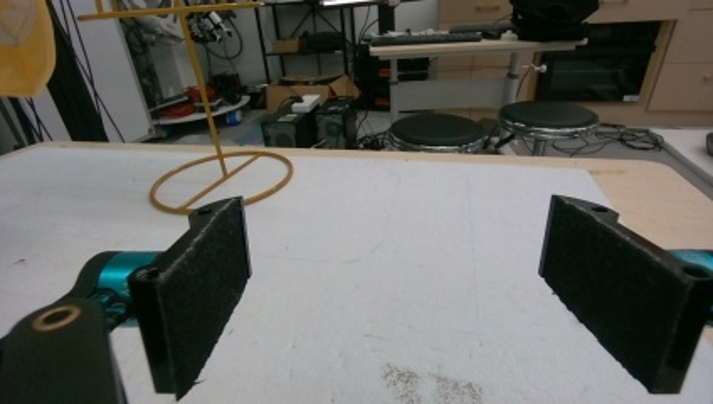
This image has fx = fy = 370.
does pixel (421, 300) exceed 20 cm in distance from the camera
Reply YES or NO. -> YES.
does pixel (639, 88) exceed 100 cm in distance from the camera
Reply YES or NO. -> YES.
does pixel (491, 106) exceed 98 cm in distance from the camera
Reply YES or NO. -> YES.
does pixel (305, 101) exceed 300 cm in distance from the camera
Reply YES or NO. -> NO.
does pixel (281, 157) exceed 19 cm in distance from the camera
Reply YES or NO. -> YES.
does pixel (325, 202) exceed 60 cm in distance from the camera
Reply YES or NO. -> NO.
